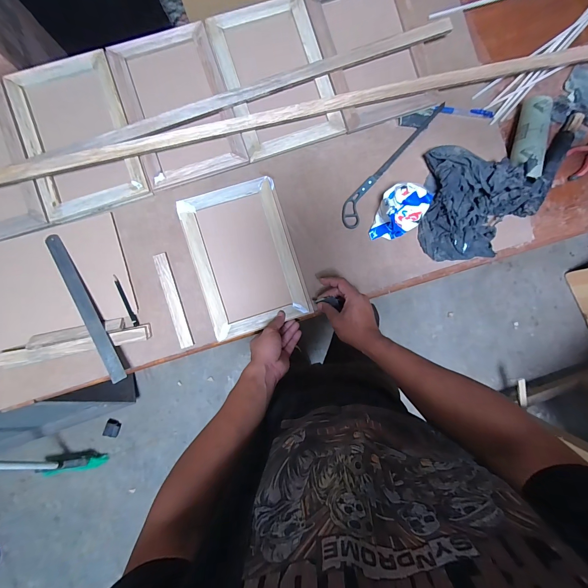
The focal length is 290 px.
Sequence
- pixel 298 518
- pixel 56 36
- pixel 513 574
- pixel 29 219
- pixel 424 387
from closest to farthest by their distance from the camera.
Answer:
pixel 513 574 → pixel 298 518 → pixel 424 387 → pixel 29 219 → pixel 56 36

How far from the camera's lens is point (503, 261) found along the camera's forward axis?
1369mm

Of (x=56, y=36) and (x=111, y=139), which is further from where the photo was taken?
(x=56, y=36)

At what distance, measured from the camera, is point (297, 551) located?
0.209 m

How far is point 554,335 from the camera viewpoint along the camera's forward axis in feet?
4.539

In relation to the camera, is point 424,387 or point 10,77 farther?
point 10,77

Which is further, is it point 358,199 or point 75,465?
point 75,465

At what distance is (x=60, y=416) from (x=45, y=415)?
0.244 feet

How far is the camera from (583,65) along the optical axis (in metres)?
0.636

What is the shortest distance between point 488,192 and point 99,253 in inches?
31.59

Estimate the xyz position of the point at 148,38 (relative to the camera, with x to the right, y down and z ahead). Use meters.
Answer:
(-0.296, -0.520, 0.586)

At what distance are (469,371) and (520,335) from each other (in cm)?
29.9

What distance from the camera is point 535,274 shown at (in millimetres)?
1397

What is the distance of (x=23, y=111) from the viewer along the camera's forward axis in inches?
23.04

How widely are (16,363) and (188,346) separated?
35.3cm

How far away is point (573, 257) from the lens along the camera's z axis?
1382mm

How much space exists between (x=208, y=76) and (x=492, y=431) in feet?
2.556

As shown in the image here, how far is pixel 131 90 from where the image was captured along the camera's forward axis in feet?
1.942

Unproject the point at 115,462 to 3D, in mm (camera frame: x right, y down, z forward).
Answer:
(-837, 791, 1349)

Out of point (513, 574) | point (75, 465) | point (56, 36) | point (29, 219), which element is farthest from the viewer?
point (75, 465)

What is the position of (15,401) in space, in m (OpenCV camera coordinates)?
(-0.570, 0.221, 0.590)

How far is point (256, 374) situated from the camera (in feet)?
1.547

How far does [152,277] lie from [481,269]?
141.4cm
